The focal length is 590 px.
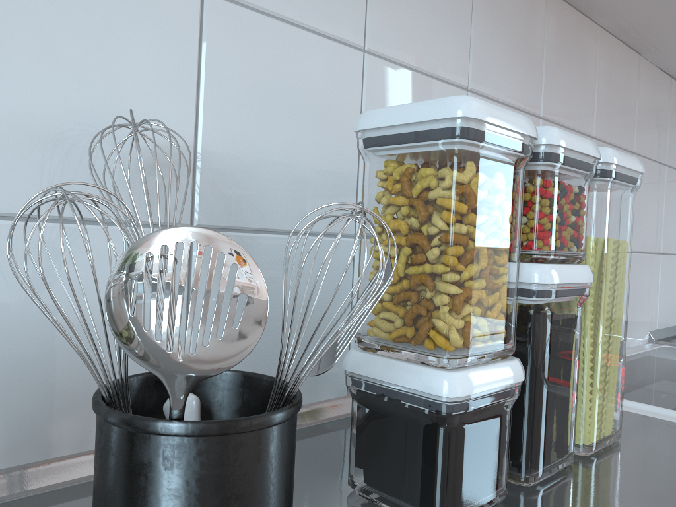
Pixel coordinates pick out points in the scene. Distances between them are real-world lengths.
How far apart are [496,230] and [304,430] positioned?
0.87 feet

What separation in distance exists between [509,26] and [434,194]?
0.52 meters

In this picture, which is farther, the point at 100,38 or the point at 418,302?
the point at 100,38

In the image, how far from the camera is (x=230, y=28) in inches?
18.7

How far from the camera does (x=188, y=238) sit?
0.21m

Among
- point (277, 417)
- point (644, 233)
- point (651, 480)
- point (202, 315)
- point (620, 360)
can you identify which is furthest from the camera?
point (644, 233)

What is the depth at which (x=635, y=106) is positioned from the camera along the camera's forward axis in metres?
1.09

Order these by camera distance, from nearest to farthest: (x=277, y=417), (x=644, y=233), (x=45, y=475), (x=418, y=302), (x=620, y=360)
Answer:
(x=277, y=417) → (x=418, y=302) → (x=45, y=475) → (x=620, y=360) → (x=644, y=233)

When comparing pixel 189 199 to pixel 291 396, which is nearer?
pixel 291 396

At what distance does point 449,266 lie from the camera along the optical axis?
346 mm

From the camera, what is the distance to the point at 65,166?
391 millimetres

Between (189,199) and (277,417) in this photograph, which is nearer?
(277,417)

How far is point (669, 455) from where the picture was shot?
19.9 inches

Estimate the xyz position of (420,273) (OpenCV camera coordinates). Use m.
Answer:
(0.06, 0.02, 0.36)

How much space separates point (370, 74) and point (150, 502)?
0.47 metres

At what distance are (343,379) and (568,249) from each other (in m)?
0.25

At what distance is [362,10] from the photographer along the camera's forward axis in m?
0.58

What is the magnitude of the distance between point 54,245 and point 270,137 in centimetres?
20

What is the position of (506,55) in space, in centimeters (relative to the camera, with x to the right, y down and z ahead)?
(24, -25, 77)

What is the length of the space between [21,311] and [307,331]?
251 millimetres

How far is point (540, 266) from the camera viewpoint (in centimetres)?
41

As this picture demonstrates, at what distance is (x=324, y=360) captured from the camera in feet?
0.90

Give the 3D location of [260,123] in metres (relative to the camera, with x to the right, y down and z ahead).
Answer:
(-0.05, -0.11, 0.50)
